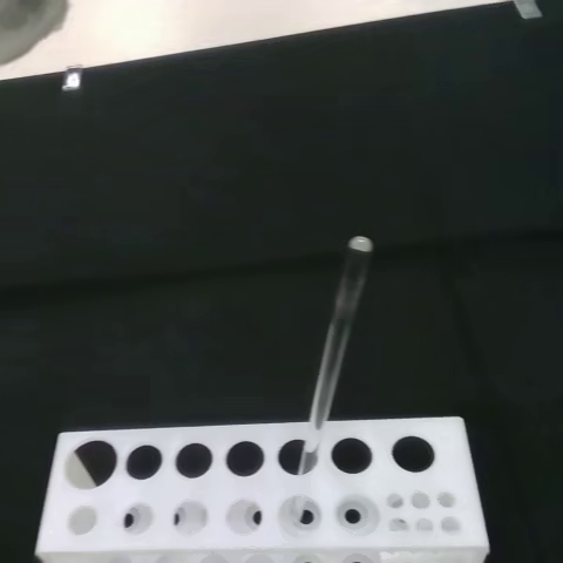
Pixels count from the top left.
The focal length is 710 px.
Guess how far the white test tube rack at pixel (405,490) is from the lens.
36.5 cm.
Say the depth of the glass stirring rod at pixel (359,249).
26.4 cm.
